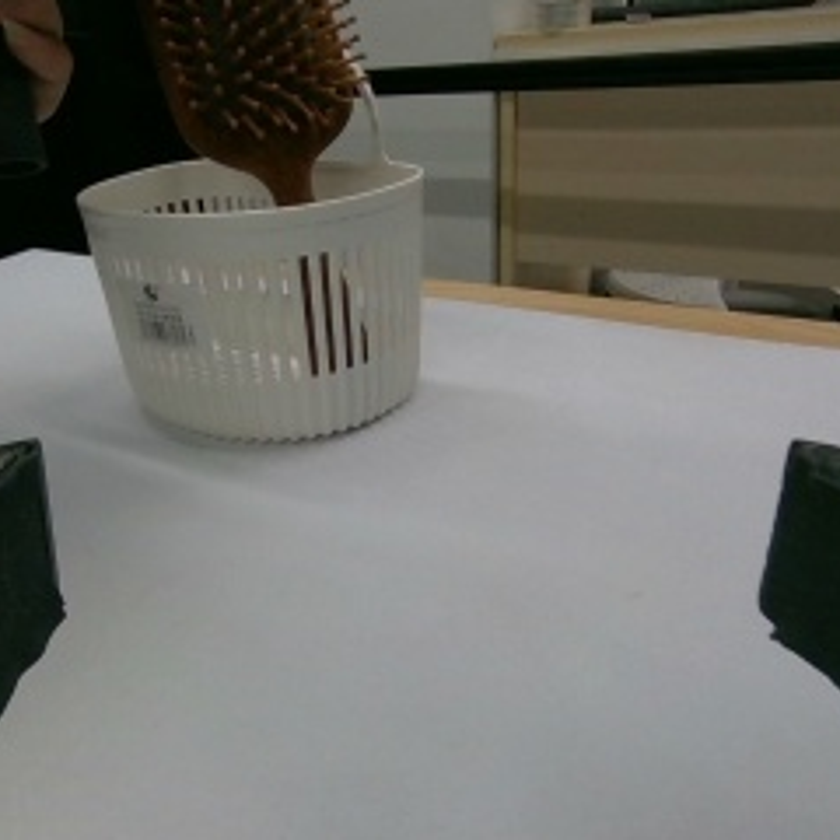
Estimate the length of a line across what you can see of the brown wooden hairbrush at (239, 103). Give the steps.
Real span: about 7.4 cm
Opposite edges: (169, 103), (351, 103)
Span in the image = 351 - 169 = 182 px
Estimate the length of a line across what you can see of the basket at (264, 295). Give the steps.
Real span: about 13.8 cm
Opposite edges: (116, 340), (417, 246)
Span in the image = sqrt((417 - 116)^2 + (340 - 246)^2) = 315 px
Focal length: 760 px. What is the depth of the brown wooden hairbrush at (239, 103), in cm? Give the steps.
Distance from the camera = focal length * real span / span in the image = 760 * 7.4 / 182 = 30.9 cm
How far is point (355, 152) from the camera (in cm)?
161.1
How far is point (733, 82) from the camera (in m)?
0.957
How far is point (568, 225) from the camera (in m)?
1.469
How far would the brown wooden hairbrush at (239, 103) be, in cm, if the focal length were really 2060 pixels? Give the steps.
Distance from the camera = focal length * real span / span in the image = 2060 * 7.4 / 182 = 83.8 cm
